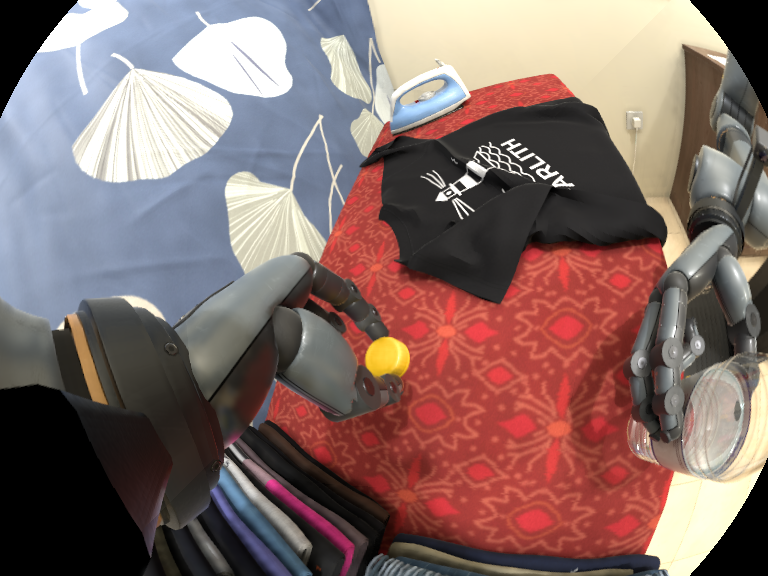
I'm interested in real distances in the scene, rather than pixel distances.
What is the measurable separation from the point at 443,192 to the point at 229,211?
383mm

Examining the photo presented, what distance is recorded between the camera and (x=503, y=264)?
0.258 metres

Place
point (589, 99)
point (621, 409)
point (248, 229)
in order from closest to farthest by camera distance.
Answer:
1. point (621, 409)
2. point (248, 229)
3. point (589, 99)

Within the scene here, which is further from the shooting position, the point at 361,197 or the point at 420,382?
the point at 361,197

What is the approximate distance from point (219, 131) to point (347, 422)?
564 millimetres

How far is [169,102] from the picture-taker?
25.6cm

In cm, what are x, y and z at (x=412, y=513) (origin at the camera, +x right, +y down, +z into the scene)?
(3.0, 23.7, 19.0)

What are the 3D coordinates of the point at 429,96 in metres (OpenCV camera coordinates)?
(0.117, -0.492, 0.513)

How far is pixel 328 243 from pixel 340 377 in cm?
45.9

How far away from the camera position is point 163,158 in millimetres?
276

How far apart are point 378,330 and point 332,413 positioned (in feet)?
0.281

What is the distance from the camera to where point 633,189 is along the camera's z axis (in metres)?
0.195

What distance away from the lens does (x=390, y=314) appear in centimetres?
33.9

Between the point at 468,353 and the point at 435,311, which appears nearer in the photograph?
the point at 468,353

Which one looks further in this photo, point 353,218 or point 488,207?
point 353,218

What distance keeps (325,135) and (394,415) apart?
2.176ft

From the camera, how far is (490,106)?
455mm

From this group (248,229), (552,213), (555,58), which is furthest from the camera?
(555,58)

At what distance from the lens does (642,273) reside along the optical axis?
168 millimetres

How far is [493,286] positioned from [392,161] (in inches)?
16.29

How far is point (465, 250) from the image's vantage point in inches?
11.34

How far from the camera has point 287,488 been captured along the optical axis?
195 millimetres

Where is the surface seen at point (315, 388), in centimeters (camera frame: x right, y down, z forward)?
(-2.5, 3.7, 8.6)
